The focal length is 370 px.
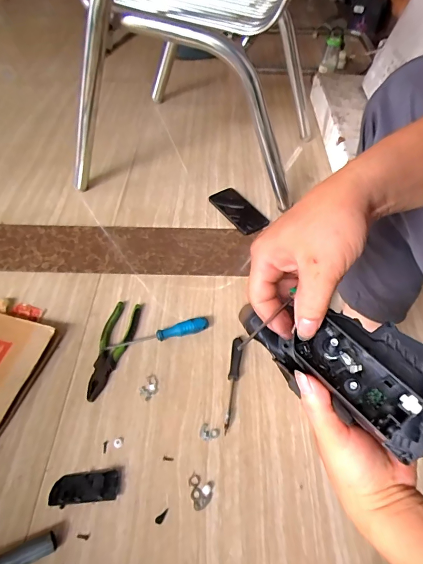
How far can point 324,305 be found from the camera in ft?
0.85

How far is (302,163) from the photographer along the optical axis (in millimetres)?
1096

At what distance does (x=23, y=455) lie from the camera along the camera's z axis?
1.890ft

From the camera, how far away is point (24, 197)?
949 millimetres

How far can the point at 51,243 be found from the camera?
0.86m

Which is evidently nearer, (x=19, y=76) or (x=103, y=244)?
(x=103, y=244)

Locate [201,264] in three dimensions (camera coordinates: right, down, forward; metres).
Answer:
(-0.023, -0.038, 0.825)

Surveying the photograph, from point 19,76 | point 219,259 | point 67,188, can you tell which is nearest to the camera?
point 219,259

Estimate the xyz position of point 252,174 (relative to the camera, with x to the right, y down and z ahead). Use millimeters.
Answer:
(117, -307, 1057)

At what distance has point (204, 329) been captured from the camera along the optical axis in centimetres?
70.5

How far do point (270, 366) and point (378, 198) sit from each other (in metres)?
0.44

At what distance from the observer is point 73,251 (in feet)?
2.77

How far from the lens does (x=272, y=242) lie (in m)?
0.27

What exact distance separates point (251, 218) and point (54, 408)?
0.88 m

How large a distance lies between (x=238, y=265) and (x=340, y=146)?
46.5 centimetres

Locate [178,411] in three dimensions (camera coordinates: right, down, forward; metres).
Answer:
(-0.056, 0.218, 0.624)

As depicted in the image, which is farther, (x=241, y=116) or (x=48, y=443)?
(x=241, y=116)

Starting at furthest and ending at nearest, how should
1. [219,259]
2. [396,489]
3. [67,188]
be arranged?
[67,188] > [219,259] > [396,489]

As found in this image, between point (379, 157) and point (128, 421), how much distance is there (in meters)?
0.54

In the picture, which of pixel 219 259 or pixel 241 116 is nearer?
pixel 219 259

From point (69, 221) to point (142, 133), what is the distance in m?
0.39

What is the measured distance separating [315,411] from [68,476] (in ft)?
1.47

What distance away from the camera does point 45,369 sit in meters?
0.65
